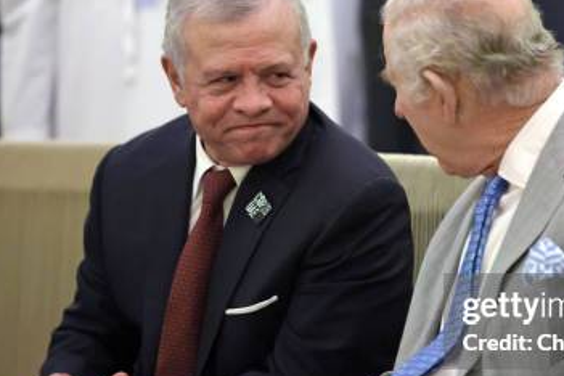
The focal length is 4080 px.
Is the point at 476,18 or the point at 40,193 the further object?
the point at 40,193

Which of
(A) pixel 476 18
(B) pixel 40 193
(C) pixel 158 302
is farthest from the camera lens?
(B) pixel 40 193

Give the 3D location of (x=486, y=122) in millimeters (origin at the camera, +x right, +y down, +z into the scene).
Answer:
(355, -113, 7089)

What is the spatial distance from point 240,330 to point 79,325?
2.44 feet

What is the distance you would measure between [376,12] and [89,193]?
1918 millimetres

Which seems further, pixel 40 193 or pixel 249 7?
pixel 40 193

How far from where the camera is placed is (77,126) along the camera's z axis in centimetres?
1157

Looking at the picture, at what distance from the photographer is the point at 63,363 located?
8.51m

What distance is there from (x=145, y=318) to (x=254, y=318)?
36 cm

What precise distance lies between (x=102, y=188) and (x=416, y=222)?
685 mm

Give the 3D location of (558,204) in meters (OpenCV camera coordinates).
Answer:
(0.47, 0.03, 6.87)

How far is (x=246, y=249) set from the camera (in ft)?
26.5

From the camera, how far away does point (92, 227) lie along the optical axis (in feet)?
28.7

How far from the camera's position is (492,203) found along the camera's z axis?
721cm

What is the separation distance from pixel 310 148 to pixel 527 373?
1549mm

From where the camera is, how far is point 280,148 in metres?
8.17

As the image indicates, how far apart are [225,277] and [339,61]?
4202 mm

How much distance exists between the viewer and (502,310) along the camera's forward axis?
22.6 ft

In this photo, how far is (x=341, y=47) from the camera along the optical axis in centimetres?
1225

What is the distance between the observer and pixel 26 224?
10099mm

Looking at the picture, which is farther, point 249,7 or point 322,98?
point 322,98

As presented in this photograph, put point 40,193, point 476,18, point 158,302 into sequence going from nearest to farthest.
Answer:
point 476,18, point 158,302, point 40,193

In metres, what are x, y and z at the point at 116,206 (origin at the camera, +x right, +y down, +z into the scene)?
(-0.35, 0.04, 8.63)
